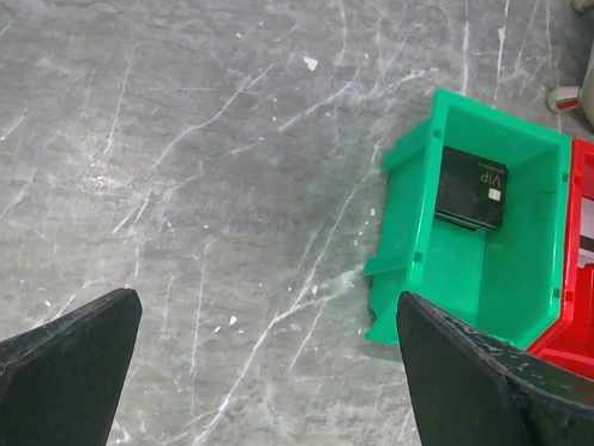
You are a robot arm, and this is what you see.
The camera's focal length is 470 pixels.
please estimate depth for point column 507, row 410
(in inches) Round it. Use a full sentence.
The camera is separated from point column 507, row 410 by 3 inches.
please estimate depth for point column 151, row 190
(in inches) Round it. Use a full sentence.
The camera is separated from point column 151, row 190 by 14 inches.
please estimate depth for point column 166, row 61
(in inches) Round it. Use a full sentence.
The camera is separated from point column 166, row 61 by 14 inches.
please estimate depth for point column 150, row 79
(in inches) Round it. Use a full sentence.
The camera is separated from point column 150, row 79 by 14 inches.
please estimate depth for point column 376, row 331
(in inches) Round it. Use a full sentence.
The camera is separated from point column 376, row 331 by 13 inches.
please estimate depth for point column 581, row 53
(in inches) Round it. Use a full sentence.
The camera is separated from point column 581, row 53 by 20 inches.
